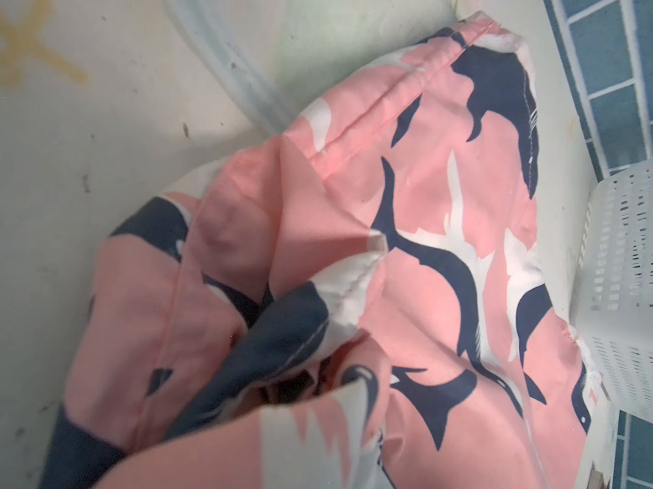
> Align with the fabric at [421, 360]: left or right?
right
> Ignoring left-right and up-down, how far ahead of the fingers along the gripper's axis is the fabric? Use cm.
4.8
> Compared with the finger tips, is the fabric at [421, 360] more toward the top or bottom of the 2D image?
top
